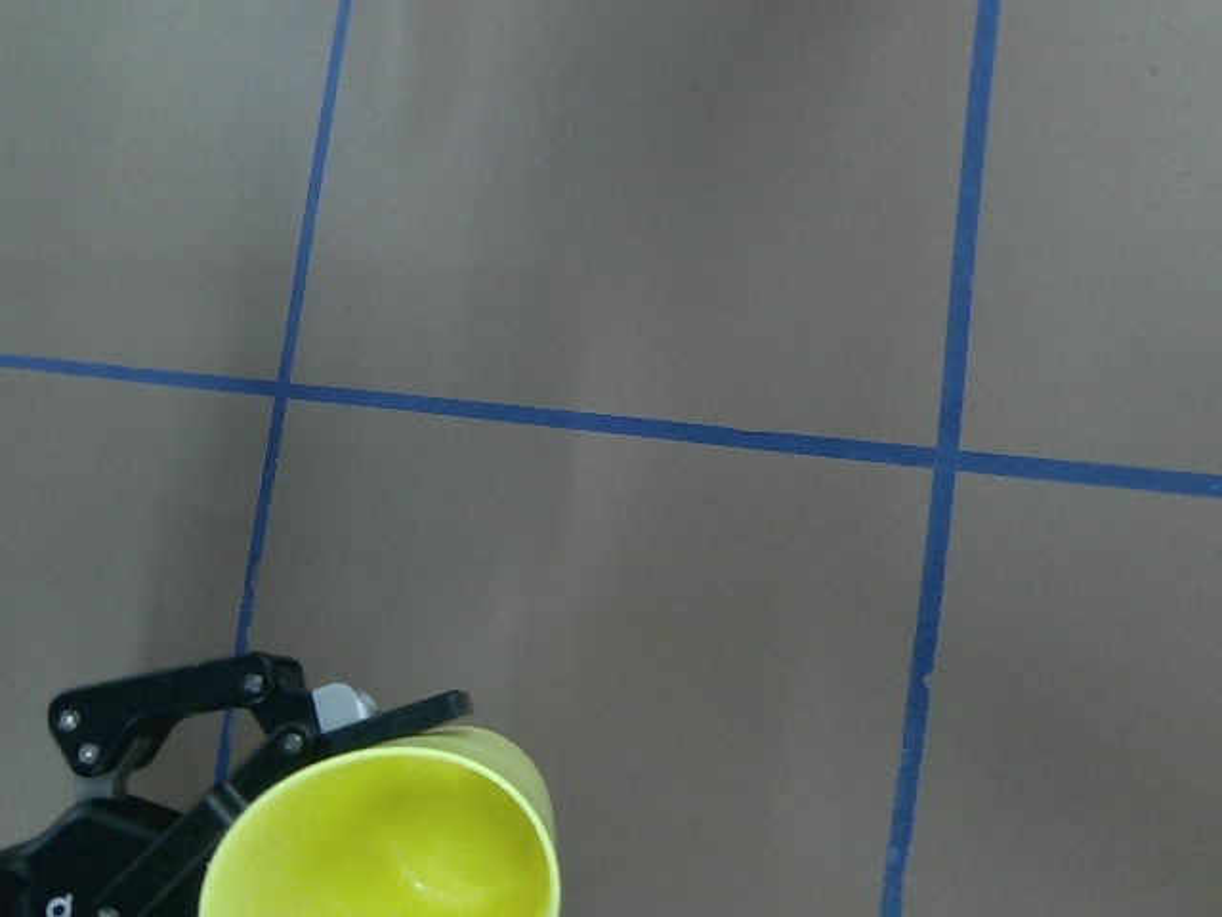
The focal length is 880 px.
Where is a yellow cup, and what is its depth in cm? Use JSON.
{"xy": [430, 822], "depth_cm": 25.2}
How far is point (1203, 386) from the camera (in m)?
0.380
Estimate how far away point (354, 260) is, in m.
0.552
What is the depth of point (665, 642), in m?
0.455
